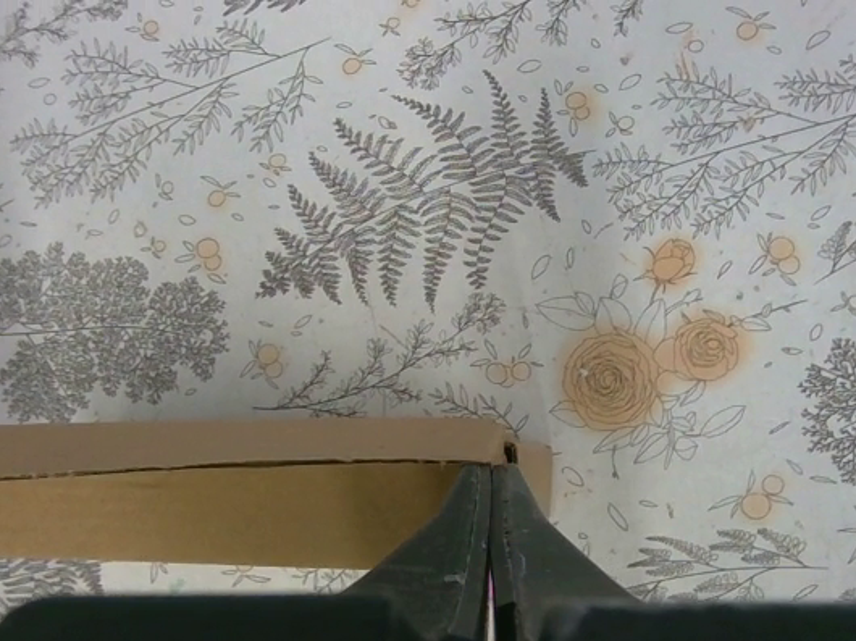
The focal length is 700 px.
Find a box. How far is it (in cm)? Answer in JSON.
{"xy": [302, 493], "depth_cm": 17.0}
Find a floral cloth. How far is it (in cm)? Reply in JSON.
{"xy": [750, 241], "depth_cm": 29.2}
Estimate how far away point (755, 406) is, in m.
0.286
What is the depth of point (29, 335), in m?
0.335
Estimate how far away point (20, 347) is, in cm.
33.5
